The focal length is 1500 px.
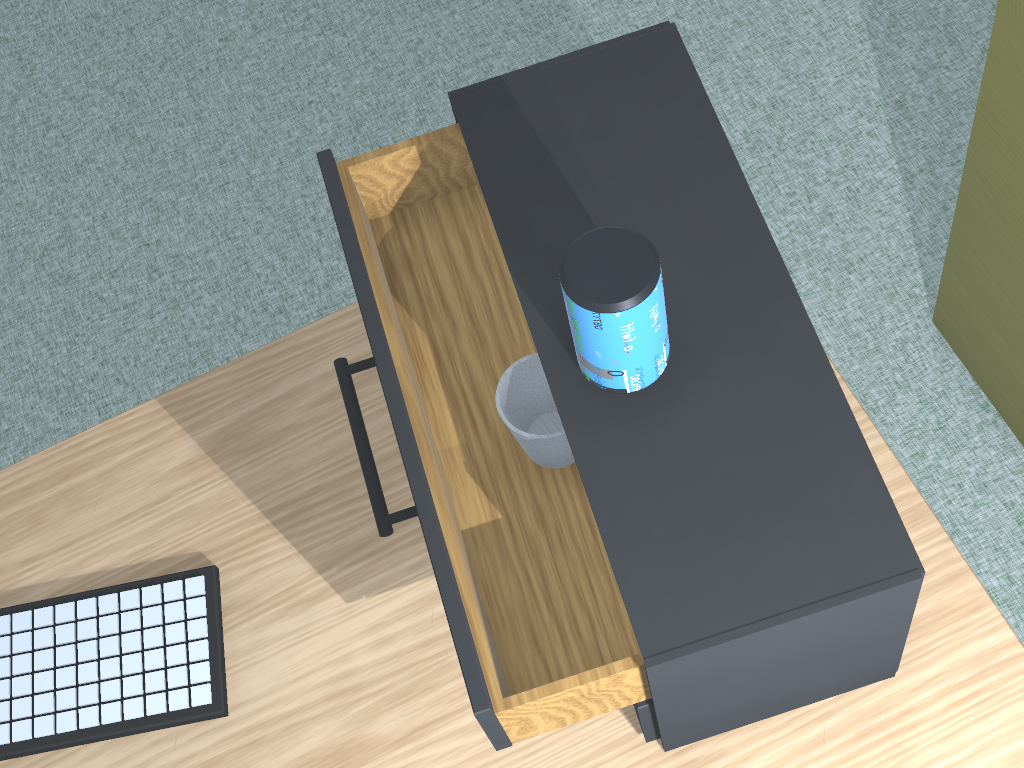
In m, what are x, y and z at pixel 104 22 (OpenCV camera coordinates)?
(-0.681, -0.604, 2.510)

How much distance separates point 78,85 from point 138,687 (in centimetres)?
148.2

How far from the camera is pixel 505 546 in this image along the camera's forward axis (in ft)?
3.722

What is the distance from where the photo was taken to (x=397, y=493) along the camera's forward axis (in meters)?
1.298

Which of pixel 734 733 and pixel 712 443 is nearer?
pixel 712 443

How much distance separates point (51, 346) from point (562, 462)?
4.270 feet

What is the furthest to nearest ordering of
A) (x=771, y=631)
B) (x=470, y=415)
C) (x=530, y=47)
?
(x=530, y=47) > (x=470, y=415) > (x=771, y=631)

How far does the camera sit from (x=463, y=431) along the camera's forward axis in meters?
1.184

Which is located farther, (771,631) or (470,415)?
(470,415)

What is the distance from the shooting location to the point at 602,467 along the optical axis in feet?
3.406

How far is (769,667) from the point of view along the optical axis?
104.6 centimetres

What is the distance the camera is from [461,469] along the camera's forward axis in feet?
3.837

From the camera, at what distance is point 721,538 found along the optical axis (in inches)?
39.44

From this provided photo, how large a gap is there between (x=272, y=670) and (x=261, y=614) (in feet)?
0.166

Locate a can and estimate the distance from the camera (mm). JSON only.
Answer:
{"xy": [616, 308], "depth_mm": 956}

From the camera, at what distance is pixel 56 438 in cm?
214.9

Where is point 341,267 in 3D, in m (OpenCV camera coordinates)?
(-0.251, -0.172, 2.214)

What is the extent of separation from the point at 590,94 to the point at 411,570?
420 mm
